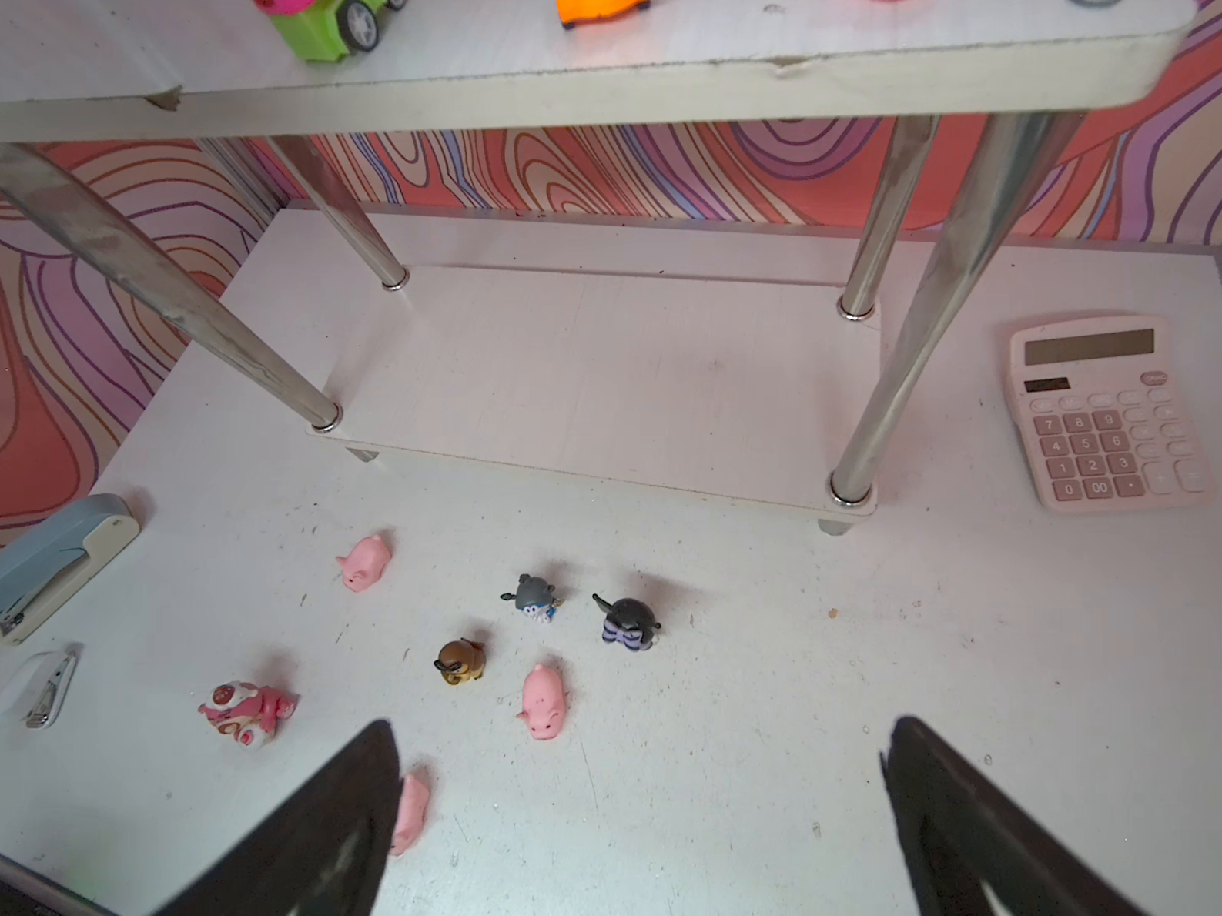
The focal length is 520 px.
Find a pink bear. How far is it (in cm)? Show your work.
Position in the image: (246, 710)
Edges: (223, 684), (277, 731)
Span in pixels = √((277 - 223)² + (731 - 684)²) = 72 px
True span ≈ 5.8 cm
Depth = focal length × true span / span in pixels = 520 × 5.8 / 72 = 41.9 cm
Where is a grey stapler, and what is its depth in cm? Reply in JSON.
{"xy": [30, 564], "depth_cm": 49.0}
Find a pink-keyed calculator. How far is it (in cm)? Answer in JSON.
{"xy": [1109, 412], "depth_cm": 42.3}
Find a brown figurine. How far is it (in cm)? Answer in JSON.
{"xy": [459, 660], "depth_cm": 40.2}
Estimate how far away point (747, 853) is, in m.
0.354
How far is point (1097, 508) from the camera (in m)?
0.409
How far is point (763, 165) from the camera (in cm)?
57.6
